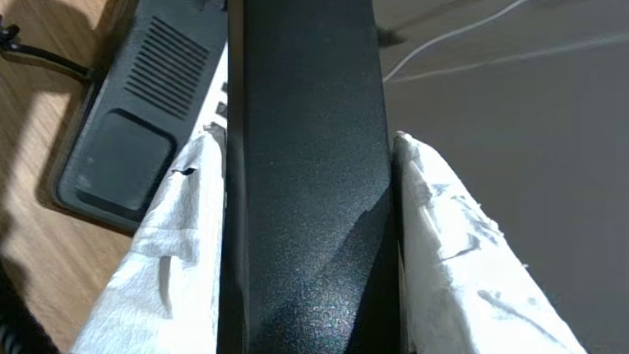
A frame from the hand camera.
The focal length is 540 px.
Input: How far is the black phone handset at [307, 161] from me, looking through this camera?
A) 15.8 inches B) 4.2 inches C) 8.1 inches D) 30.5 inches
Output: B)
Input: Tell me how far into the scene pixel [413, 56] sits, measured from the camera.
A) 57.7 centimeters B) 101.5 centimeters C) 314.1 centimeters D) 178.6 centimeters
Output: B)
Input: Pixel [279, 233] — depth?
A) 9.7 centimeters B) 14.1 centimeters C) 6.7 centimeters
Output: A)
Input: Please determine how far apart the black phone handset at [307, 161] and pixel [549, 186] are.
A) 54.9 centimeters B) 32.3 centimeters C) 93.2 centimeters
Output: C)
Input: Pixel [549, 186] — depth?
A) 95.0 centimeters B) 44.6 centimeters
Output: A)
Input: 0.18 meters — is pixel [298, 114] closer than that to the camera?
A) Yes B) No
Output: A)
